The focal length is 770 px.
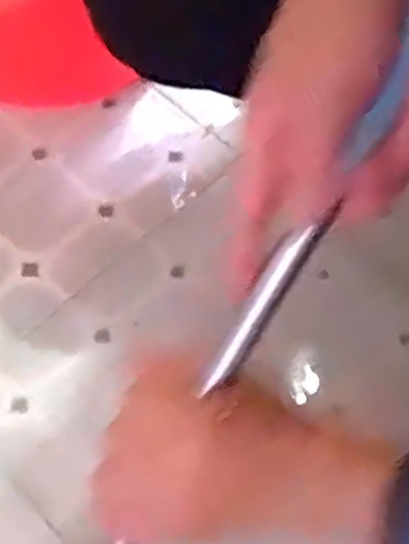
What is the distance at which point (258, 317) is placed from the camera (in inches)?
13.04

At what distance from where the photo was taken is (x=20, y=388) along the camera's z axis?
48.9 cm

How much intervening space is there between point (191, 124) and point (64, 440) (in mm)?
269

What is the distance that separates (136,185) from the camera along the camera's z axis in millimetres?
582

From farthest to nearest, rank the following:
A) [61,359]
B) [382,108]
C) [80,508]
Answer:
[61,359], [80,508], [382,108]

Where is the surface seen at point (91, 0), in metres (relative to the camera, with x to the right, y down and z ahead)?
(-0.058, -0.137, 0.413)

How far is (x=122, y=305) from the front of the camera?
0.532 meters

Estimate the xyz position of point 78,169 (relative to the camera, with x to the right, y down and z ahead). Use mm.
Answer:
(-95, -75, 584)

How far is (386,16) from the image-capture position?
299 mm

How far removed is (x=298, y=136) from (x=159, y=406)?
5.06 inches

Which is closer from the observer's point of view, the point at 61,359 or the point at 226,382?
the point at 226,382

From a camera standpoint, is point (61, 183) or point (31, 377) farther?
point (61, 183)

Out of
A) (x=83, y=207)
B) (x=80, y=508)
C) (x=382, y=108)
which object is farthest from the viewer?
(x=83, y=207)

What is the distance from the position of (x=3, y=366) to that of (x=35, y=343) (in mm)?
26

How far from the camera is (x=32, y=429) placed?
47.5cm

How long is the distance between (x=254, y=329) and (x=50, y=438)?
0.201 m

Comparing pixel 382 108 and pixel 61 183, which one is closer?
pixel 382 108

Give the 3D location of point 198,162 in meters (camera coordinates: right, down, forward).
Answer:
(-0.005, -0.080, 0.590)

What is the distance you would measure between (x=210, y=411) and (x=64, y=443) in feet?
0.575

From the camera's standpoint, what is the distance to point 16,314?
519mm

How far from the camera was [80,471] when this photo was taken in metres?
0.465

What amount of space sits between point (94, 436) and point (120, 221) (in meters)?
0.166

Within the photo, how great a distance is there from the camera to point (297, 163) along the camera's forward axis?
31.2 centimetres
